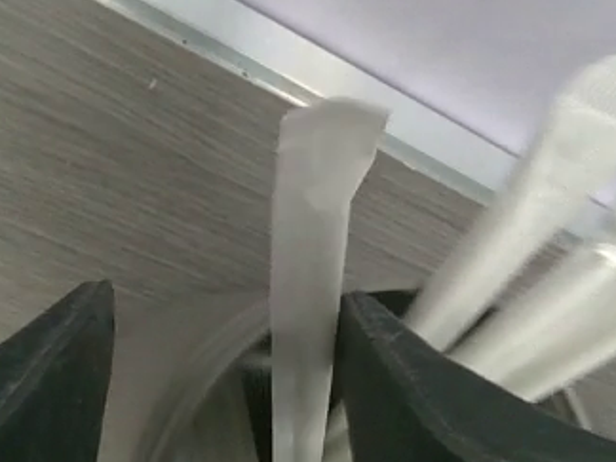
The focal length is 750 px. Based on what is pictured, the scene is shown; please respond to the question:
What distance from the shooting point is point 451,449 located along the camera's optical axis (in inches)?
2.89

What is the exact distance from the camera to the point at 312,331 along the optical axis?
0.145 meters

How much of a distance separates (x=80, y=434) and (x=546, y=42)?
238mm

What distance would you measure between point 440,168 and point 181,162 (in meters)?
0.129

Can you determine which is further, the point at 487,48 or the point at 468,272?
the point at 487,48

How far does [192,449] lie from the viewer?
0.170 meters

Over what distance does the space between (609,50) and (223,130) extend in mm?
147

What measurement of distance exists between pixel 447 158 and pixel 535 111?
0.045 meters

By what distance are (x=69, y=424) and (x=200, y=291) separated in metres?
0.190

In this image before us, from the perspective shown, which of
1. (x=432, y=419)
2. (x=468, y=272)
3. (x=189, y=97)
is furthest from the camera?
(x=189, y=97)

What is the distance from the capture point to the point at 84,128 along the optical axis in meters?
0.280

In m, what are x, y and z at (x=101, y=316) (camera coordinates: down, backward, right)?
(0.015, -0.128, -0.036)

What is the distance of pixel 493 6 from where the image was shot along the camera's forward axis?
277 mm

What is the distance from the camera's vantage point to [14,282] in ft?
0.871

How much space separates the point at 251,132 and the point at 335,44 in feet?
0.212

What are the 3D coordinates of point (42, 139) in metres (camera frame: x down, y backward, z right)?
(-0.034, -0.273, -0.100)

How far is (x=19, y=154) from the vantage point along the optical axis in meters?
0.269

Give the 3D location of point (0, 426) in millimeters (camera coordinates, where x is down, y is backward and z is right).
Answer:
(21, -76, -32)

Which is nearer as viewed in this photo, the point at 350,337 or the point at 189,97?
the point at 350,337

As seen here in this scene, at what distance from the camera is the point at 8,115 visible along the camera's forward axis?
26.8cm

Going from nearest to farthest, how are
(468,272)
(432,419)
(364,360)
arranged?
(432,419) → (364,360) → (468,272)

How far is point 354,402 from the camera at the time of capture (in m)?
0.124
